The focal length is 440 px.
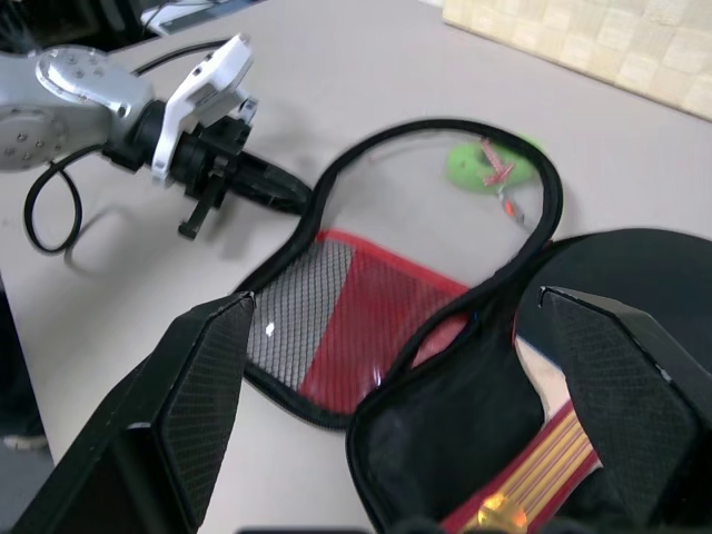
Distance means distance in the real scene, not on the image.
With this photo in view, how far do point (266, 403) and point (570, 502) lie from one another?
16.1cm

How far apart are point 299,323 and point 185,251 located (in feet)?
0.381

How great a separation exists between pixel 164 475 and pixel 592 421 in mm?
76

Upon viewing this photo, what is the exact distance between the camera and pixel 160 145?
0.290 m

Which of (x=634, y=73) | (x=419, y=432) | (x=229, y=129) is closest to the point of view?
(x=419, y=432)

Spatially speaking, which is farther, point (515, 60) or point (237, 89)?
point (515, 60)

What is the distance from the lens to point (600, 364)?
0.082 metres

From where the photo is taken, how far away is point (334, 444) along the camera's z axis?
0.767 ft

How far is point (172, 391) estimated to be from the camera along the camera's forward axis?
6.3 centimetres

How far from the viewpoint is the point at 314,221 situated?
0.333m

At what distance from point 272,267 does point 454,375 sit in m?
0.144

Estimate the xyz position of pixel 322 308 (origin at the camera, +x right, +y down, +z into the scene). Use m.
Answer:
(-0.019, 0.027, 0.288)

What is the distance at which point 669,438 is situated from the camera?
63 mm

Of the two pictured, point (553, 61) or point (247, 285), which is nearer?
point (247, 285)

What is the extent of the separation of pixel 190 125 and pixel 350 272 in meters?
0.150

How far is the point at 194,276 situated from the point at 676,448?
0.301m

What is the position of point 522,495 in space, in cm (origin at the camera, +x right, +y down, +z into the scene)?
(8.1, 10.8, 20.4)

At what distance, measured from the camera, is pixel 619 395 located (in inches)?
2.95

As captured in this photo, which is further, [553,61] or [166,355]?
[553,61]

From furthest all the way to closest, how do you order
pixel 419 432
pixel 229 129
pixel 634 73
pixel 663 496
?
pixel 634 73
pixel 229 129
pixel 419 432
pixel 663 496

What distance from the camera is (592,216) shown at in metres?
0.330

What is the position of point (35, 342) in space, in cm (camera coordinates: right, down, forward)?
(-21.1, 5.0, 28.8)

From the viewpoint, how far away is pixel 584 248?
0.967 ft
